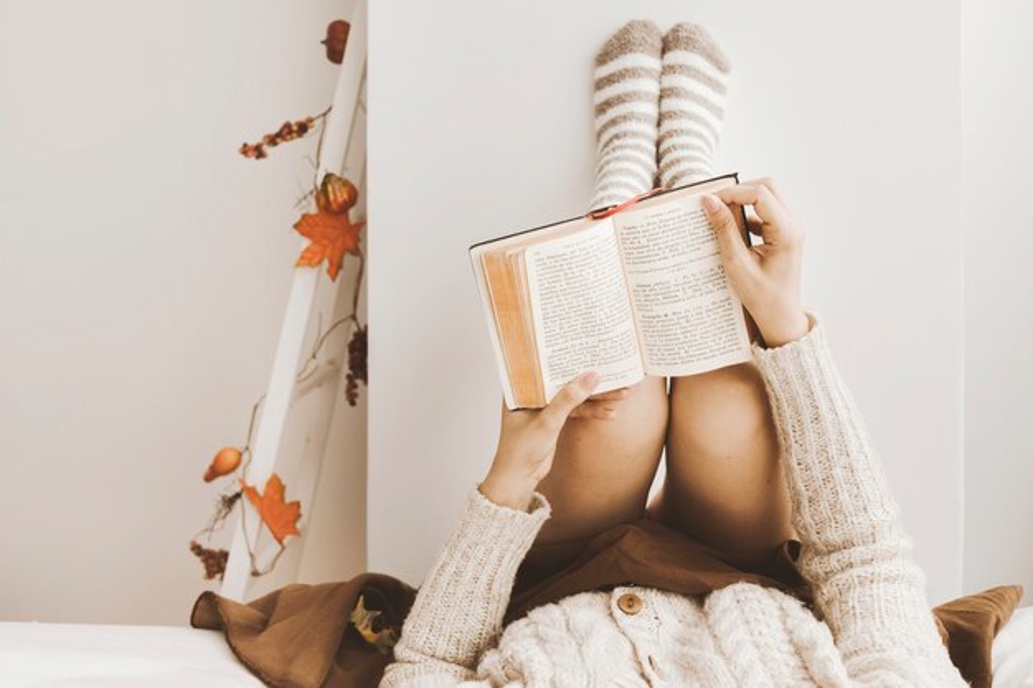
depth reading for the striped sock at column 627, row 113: 1.7 m
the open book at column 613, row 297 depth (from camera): 1.4 m
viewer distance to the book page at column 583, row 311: 1.4 m
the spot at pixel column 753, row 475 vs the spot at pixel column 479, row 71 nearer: The spot at pixel column 753, row 475
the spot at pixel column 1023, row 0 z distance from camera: 1.9 m
